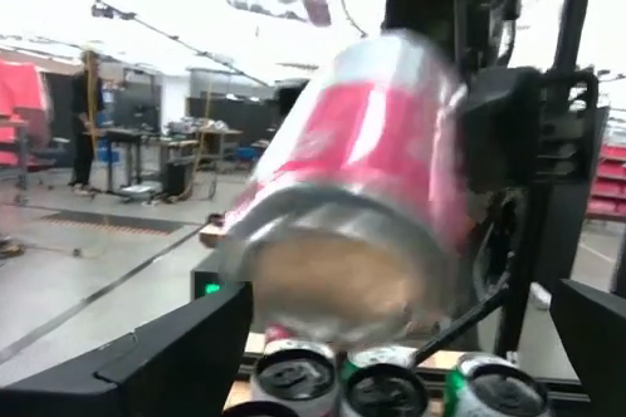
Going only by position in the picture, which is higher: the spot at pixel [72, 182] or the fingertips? the spot at pixel [72, 182]
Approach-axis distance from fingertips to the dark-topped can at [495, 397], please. 10.8 cm
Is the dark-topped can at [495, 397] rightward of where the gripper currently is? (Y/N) Y
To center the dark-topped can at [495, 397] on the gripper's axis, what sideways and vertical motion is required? right: 7.0 cm / down: 13.1 cm
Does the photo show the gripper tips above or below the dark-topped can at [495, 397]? above
